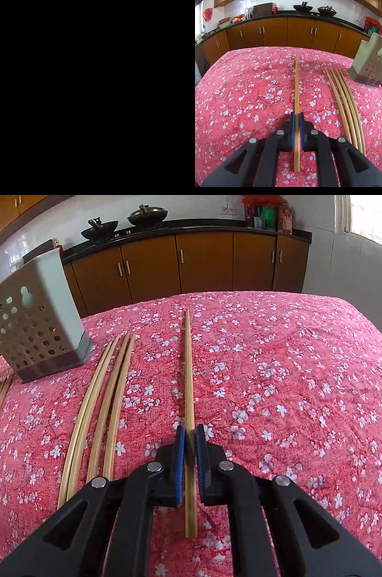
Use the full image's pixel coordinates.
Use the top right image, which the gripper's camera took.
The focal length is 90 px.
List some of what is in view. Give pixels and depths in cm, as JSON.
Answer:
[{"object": "red tablecloth", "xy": [239, 86], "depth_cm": 16.7}]

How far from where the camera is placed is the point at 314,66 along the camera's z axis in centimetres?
21.2

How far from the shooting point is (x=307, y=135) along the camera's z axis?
71 mm

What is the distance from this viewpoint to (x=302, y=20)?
0.896 metres

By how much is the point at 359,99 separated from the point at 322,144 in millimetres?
157

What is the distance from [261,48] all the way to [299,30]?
106.6 cm

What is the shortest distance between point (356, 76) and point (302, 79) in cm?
14.7

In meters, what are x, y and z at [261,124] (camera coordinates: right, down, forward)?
(-0.041, 0.046, 0.119)

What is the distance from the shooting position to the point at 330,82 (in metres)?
0.174

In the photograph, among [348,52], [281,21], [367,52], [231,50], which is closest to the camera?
[367,52]

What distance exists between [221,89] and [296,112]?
0.172m

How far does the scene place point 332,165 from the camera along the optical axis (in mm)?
36

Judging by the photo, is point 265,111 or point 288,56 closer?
point 265,111

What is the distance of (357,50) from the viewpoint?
100.9 centimetres

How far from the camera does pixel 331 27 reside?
88.0 centimetres

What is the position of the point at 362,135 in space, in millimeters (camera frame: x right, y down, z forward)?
(122, 71, 95)

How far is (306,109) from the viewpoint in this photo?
13.7cm

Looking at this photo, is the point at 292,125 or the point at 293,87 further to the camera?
the point at 293,87
